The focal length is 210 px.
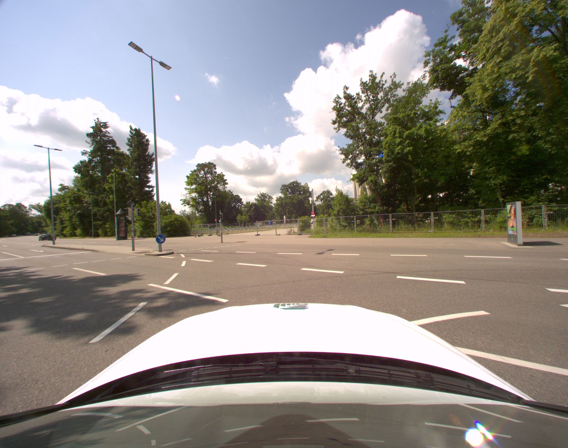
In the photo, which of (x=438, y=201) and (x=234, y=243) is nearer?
(x=234, y=243)

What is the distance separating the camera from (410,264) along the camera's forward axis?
7503mm

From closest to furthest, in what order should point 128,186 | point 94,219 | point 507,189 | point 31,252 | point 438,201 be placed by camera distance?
point 31,252, point 507,189, point 438,201, point 128,186, point 94,219

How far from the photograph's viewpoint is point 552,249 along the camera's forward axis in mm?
10262

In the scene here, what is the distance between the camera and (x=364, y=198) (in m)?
24.3

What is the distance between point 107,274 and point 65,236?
98.6m

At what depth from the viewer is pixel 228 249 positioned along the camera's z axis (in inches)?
602

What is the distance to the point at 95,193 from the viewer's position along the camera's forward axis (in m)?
50.8

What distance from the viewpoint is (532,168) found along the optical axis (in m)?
18.0

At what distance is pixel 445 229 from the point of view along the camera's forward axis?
19.5 metres

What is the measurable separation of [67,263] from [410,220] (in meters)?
30.4

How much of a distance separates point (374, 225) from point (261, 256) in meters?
15.4

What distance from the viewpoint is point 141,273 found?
291 inches

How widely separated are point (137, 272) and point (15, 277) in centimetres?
443

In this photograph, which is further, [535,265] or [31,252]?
[31,252]

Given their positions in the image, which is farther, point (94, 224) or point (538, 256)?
point (94, 224)

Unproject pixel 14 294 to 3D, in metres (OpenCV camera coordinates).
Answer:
(-7.09, 1.85, 5.51)

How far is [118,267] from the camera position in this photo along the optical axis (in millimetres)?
8997

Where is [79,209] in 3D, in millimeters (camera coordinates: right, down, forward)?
(-56895, -3607, 58016)

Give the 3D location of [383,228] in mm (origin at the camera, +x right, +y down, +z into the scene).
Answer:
(10244, 610, 22835)

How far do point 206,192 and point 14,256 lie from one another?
167ft

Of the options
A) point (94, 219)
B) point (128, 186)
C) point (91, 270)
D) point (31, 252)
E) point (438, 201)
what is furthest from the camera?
point (94, 219)

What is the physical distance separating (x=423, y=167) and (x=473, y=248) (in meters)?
14.1
